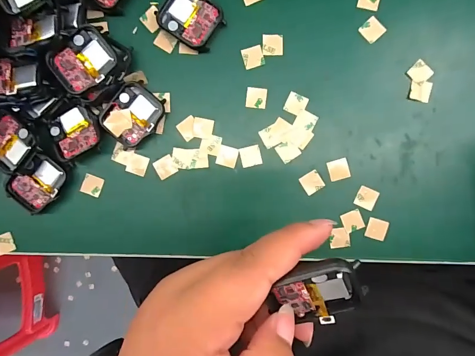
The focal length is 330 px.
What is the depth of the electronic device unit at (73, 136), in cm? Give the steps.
Endpoints: (63, 103), (91, 149)
Physical size ≈ 4.1 cm
Size in the image = sqrt((91 - 63)^2 + (149 - 103)^2) = 54 px
Distance from the camera = focal length * physical size / size in the image = 330 * 4.1 / 54 = 25.1 cm
